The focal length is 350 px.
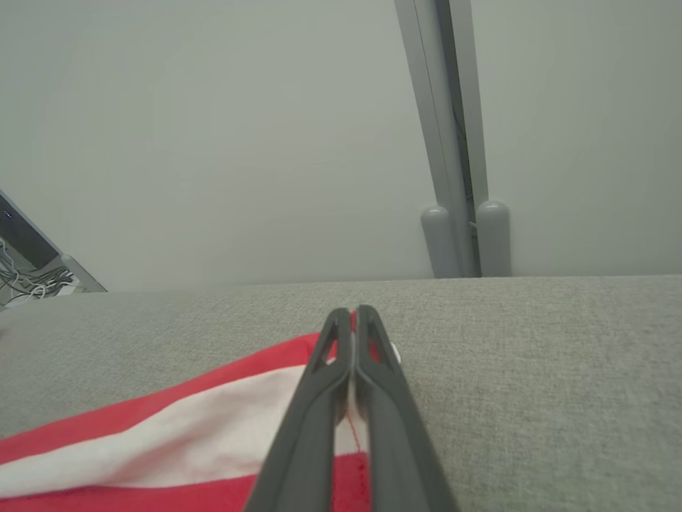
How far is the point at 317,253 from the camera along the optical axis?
0.617 meters

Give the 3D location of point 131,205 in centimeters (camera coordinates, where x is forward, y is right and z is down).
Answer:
(71.1, -42.1, -10.1)

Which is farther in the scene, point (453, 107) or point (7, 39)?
point (7, 39)

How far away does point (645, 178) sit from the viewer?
0.363m

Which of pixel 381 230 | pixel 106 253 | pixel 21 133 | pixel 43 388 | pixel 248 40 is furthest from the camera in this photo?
pixel 106 253

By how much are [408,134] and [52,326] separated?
1.372 feet

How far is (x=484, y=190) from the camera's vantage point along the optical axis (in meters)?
0.443

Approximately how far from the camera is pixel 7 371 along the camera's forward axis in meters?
0.262

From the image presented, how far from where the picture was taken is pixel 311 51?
412 millimetres

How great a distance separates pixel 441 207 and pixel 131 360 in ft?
1.298

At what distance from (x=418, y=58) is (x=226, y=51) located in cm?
23.3

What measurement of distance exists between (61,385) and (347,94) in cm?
39.3

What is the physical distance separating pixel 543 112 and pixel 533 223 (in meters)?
0.137

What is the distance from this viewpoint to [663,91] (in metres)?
0.314

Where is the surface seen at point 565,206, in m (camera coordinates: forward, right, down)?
(0.414, 0.266, -0.058)

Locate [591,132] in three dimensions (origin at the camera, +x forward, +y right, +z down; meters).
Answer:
(0.357, 0.254, -0.125)

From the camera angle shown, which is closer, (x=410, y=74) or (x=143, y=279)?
(x=410, y=74)

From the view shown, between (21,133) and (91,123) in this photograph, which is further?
(21,133)

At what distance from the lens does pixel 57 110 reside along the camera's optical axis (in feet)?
2.004

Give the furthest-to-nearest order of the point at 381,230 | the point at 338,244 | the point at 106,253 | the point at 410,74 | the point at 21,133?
the point at 106,253 → the point at 21,133 → the point at 338,244 → the point at 381,230 → the point at 410,74

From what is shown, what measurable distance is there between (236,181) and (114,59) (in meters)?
0.229

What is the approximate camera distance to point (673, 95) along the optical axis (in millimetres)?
312

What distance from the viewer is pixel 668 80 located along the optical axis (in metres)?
0.307
